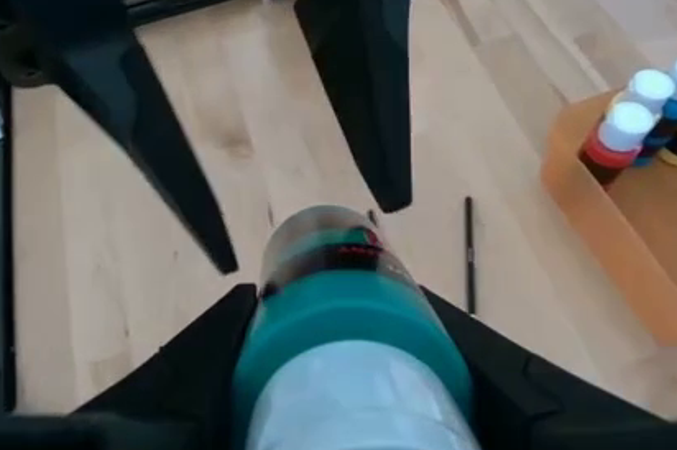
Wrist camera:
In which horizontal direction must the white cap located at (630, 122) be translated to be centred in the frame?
left
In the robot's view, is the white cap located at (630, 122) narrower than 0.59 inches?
No
